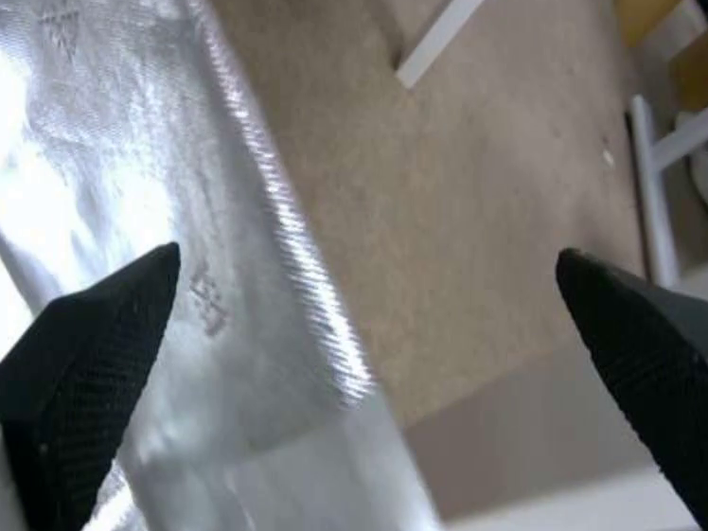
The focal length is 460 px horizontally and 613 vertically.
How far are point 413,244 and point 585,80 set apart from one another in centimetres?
79.7

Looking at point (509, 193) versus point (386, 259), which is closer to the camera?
point (386, 259)

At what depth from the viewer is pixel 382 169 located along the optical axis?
0.580 m

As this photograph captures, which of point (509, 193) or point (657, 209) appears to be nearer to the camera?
point (509, 193)

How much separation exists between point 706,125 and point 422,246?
85.4 centimetres

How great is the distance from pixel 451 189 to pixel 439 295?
142 mm

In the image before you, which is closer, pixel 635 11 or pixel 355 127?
pixel 355 127

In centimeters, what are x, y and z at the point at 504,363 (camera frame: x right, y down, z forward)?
(19.0, 9.3, 59.5)

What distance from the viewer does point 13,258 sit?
31.8cm

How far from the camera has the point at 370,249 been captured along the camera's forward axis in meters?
0.521

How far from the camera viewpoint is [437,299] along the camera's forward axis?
561mm

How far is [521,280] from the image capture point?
676 mm

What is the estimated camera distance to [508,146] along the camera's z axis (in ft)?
2.582

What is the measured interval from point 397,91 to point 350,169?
0.164m

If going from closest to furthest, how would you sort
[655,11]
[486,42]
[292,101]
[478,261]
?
[292,101]
[478,261]
[486,42]
[655,11]

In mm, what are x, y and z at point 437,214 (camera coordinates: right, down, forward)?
(110, -51, 616)

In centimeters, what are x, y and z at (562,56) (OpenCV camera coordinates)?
(48.6, -36.7, 107.8)

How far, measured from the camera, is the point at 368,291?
498 millimetres

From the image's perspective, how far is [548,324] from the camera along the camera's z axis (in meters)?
0.679

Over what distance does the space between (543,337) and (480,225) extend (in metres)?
0.146

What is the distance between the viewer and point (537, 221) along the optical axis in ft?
2.494

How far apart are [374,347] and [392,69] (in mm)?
344

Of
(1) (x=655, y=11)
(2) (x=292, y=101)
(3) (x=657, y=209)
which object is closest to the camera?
(2) (x=292, y=101)
